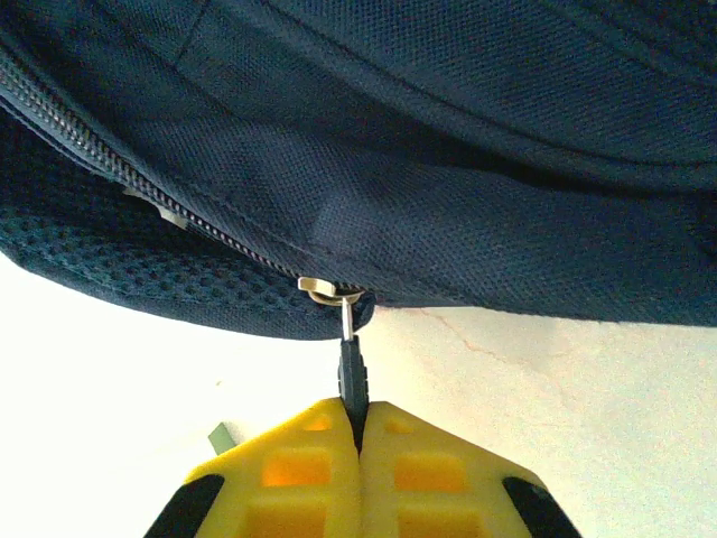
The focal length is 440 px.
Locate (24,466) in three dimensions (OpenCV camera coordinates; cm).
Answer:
(-14.5, 8.7, 19.0)

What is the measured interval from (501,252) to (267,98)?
2.20 inches

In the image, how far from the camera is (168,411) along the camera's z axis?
0.164 meters

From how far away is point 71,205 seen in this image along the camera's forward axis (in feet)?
0.344

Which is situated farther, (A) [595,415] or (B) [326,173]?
(A) [595,415]

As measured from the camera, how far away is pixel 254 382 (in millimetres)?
152

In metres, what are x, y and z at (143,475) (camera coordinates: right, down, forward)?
(-0.083, 0.082, 0.171)

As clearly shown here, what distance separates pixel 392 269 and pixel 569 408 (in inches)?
3.37

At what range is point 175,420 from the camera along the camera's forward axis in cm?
16.4

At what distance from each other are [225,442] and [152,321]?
0.167 ft

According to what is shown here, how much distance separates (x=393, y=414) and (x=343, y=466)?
21 millimetres

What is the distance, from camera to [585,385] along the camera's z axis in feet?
0.409

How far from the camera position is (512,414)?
0.132 meters

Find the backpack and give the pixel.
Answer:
(471, 168)

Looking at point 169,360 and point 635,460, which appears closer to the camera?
point 635,460

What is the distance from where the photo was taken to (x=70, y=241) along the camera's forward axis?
0.101 metres

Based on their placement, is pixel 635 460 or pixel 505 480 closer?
pixel 505 480

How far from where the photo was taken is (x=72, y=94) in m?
0.089
